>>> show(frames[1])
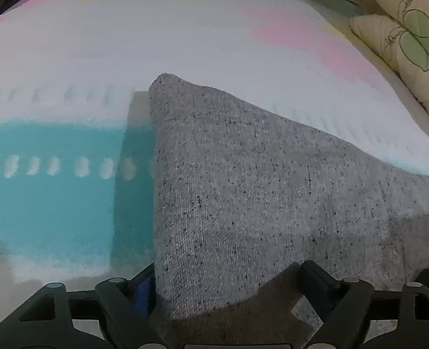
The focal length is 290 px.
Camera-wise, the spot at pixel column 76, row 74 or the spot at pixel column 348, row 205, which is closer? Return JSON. {"estimate": "spot at pixel column 348, row 205"}
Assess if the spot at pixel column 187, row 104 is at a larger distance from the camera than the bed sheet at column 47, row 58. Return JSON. {"estimate": false}
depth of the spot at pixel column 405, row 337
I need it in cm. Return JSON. {"estimate_cm": 5.4}
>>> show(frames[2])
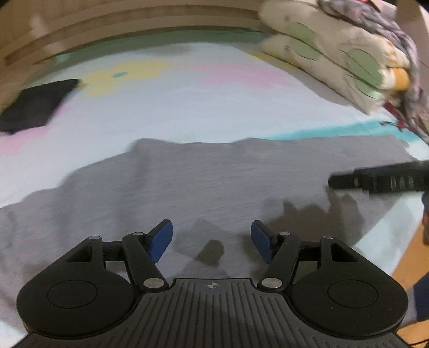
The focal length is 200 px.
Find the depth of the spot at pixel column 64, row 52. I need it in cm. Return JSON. {"estimate_cm": 73.3}
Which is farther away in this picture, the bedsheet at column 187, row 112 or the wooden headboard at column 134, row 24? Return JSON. {"estimate": "wooden headboard"}
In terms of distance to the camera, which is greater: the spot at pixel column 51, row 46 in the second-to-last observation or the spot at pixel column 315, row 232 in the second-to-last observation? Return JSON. {"estimate": "spot at pixel column 51, row 46 in the second-to-last observation"}
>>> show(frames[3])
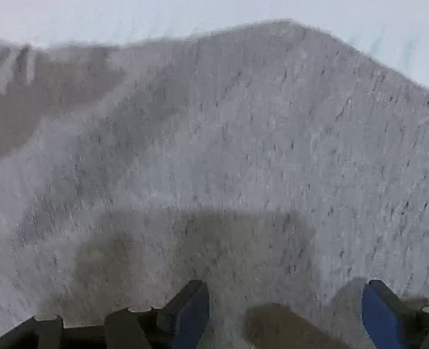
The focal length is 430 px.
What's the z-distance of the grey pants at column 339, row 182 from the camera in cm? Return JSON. {"estimate_cm": 17.9}
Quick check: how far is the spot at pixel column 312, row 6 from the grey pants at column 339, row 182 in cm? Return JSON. {"estimate_cm": 13.2}
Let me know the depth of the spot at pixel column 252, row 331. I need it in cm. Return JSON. {"estimate_cm": 15.1}
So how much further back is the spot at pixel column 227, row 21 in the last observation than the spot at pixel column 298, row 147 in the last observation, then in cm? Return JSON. {"estimate_cm": 7.2}
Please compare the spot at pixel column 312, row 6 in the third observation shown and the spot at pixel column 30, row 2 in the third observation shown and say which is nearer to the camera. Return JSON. {"estimate": "spot at pixel column 312, row 6 in the third observation shown"}
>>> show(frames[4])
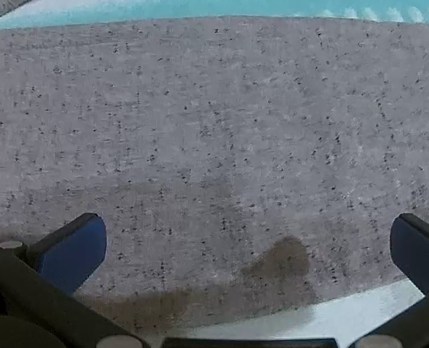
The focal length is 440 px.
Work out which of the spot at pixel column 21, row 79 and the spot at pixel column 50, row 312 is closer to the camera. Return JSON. {"estimate": "spot at pixel column 50, row 312"}
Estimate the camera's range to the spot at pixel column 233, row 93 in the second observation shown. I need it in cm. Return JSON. {"estimate_cm": 42.1}
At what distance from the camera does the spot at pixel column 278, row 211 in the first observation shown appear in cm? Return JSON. {"estimate_cm": 15.5}
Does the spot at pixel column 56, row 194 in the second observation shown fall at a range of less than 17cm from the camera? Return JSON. {"estimate": false}
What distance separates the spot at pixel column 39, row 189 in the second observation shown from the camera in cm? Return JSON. {"estimate_cm": 23.2}
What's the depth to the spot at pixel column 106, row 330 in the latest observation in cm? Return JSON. {"estimate_cm": 6.6}
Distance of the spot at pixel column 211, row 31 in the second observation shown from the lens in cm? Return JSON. {"estimate_cm": 91.7}
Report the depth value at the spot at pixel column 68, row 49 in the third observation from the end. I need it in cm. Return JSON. {"estimate_cm": 72.6}
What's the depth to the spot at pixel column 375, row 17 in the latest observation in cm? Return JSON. {"estimate_cm": 25.8}
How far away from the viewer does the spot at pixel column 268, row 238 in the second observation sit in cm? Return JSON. {"estimate_cm": 10.7}
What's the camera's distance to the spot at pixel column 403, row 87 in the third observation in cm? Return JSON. {"estimate_cm": 19.2}
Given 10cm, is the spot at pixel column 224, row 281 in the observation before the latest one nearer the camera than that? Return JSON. {"estimate": false}
